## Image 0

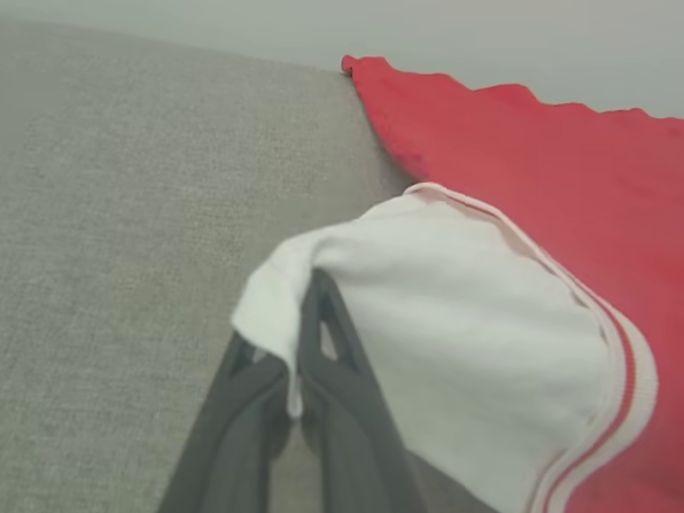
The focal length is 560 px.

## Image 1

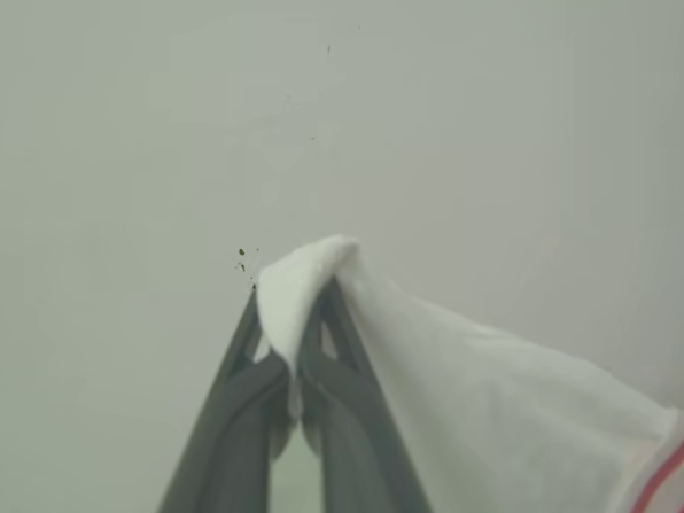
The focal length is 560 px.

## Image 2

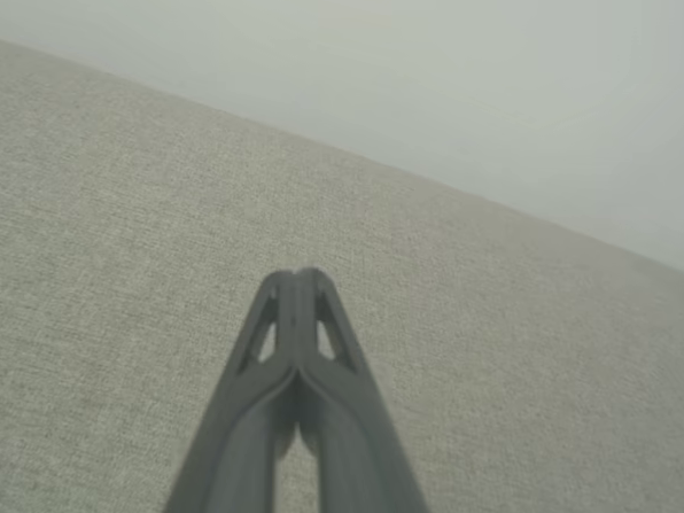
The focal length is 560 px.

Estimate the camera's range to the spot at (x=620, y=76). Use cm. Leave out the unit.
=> 64
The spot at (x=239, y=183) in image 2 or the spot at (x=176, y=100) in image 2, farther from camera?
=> spot at (x=176, y=100) in image 2
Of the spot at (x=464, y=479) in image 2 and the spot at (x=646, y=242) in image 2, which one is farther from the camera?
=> spot at (x=646, y=242) in image 2
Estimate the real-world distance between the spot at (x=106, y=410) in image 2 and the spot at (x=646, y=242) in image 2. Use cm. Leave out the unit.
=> 75
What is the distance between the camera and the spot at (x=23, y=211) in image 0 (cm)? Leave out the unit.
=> 26
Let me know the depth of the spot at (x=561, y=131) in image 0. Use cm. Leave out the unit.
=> 42
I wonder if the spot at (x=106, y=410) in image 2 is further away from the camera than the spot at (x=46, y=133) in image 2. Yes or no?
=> No
